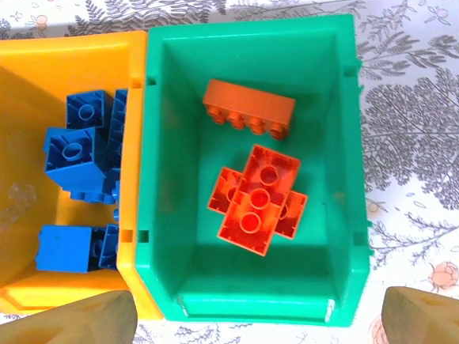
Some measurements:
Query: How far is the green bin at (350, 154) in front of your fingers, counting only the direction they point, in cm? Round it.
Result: 8 cm
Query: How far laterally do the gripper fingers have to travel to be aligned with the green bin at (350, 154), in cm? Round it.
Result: right 5 cm
